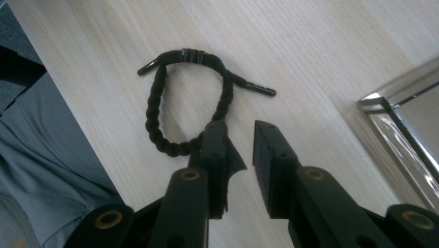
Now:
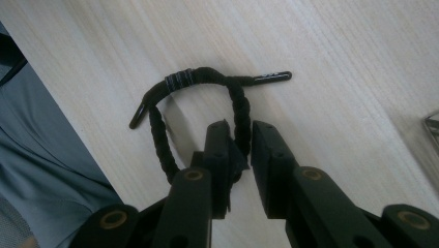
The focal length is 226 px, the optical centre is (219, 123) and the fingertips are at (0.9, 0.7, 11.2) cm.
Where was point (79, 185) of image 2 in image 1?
[77, 184]
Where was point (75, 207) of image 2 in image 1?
[71, 202]
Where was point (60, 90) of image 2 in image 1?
[69, 88]
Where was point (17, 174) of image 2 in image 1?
[21, 171]
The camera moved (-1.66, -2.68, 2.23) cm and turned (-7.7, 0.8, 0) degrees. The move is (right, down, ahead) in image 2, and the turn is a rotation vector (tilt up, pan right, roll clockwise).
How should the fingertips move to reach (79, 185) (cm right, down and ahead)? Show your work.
Match in image 1: (77, 184)
Lens distortion: small
Without the rotation = (77, 184) rotated by (7.7, -0.8, 0) degrees = (76, 153)
Parallax in y = 153 - 185 = -32 px
Pixels from centre = 153 - 123 = 30 px
Depth = (focal length · move down - pixels from centre · move ahead) / parallax = (226 · (-2.68) - 30 · 2.23) / (-32) = (-605.68 - 66.9) / (-32) = -672.58 / (-32) = 21.0 cm
Right of the camera = (x - centre x) · depth / focal length = (79 - 219) · 21.0 / 226 = -13.0 cm
Down from the camera = (y - centre y) · depth / focal length = (185 - 123) · 21.0 / 226 = 5.8 cm
Offset = (right, down, depth) - fingertips = (-13.0, 5.8, 21.0) - (0.9, 0.7, 11.2) = (-13.9, 5.1, 9.8) cm
If I closed now, would that point be between the fingertips? no
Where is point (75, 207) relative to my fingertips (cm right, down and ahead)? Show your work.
Match in image 1: (71, 202)
Lens distortion: small
Without the rotation = (71, 202) rotated by (7.7, -0.8, 0) degrees = (72, 170)
Parallax in y = 170 - 207 = -37 px
Pixels from centre = 170 - 123 = 47 px
Depth = (focal length · move down - pixels from centre · move ahead) / parallax = (226 · (-2.68) - 47 · 2.23) / (-37) = (-605.68 - 104.81) / (-37) = -710.49 / (-37) = 19.2 cm
Right of the camera ≈ -12.4 cm
Down from the camera ≈ 7.2 cm
Offset = (right, down, depth) - fingertips = (-12.4, 7.2, 19.2) - (0.9, 0.7, 11.2) = (-13.3, 6.5, 8.0) cm
If I closed now, would that point be between the fingertips? no
